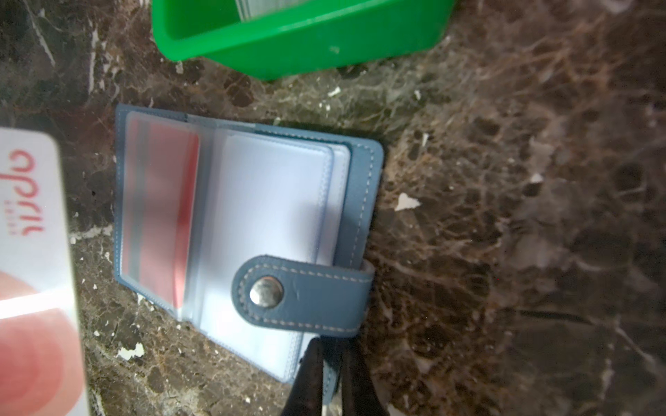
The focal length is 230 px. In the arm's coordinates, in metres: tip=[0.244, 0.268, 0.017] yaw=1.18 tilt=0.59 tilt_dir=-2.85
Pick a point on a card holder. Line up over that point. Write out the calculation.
Card holder: at (276, 189)
Where the gripper would land: (331, 347)
Gap right in the picture ≈ -0.026 m
Gap up in the picture ≈ 0.061 m
Picture right, in the arm's axes = (cos(yaw), sin(yaw)) = (cos(1.18), sin(1.18)) = (0.381, 0.925)
Picture up, in the arm's axes = (-sin(yaw), cos(yaw)) = (-0.925, 0.381)
Move = gap right × picture right + gap up × picture up = -0.026 × (0.381, 0.925) + 0.061 × (-0.925, 0.381) = (-0.066, -0.001) m
Target = tip + move = (0.244, 0.268) + (-0.066, -0.001) = (0.178, 0.267) m
Length of the move = √((-0.066)² + (-0.001)²) = 0.066 m
Lined up already (within 0.02 m)? 0.066 ≥ 0.02, so no
